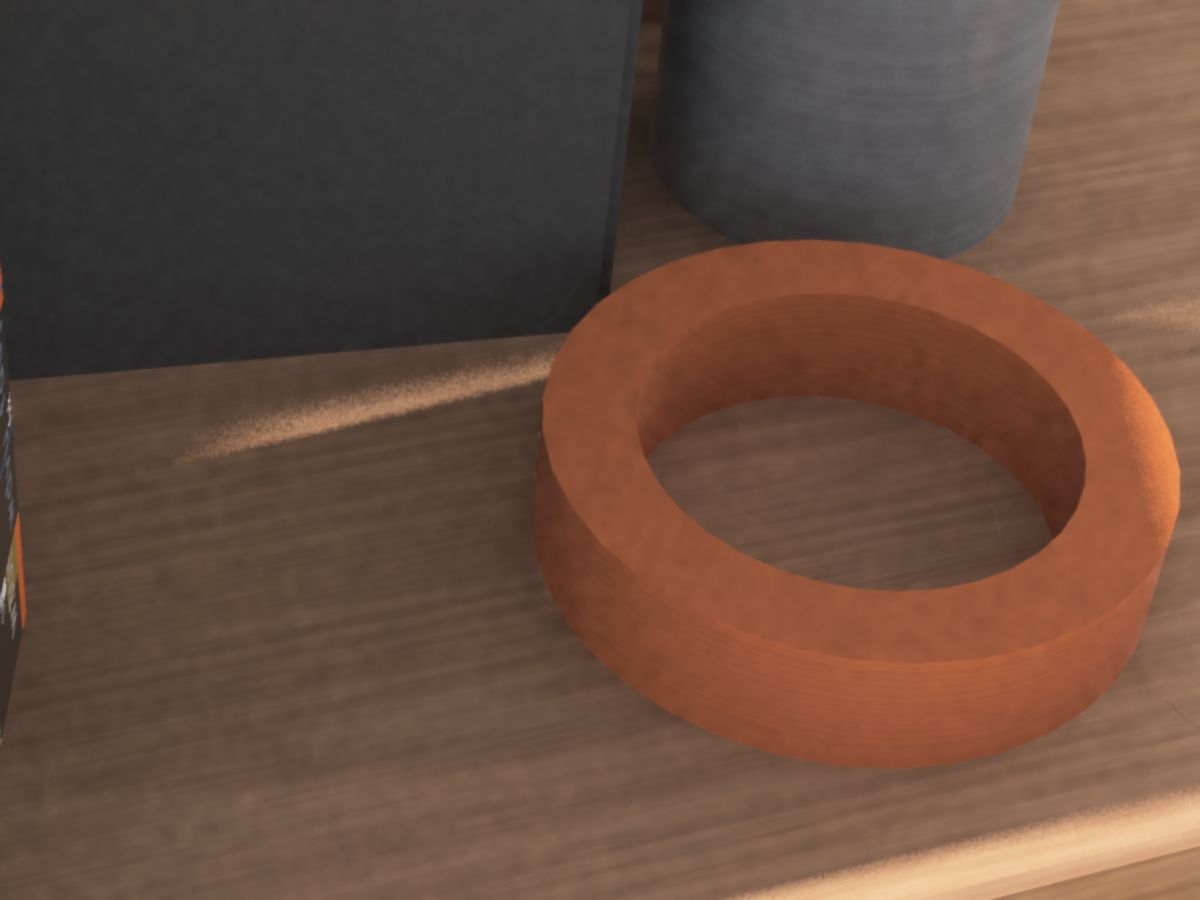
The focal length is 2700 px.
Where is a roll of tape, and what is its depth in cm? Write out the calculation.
Pixel: (827, 640)
Endpoints: (542, 411), (1152, 594)
Span in pixels = √((1152 - 542)² + (594 - 411)²) = 637 px
Physical span ≈ 10.4 cm
Distance = focal length · physical span / span in pixels = 2700 · 10.4 / 637 = 44.1 cm
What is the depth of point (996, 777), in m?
0.430
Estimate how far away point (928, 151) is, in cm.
51.2
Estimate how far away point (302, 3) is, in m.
0.445
